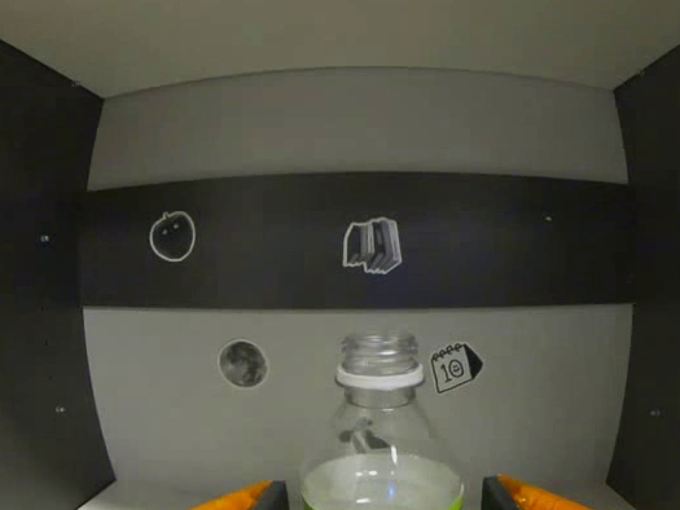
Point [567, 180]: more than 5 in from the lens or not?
Yes
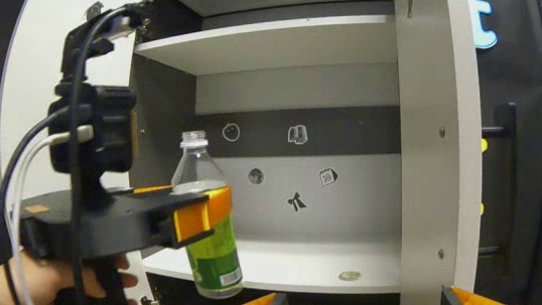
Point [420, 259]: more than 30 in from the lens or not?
No
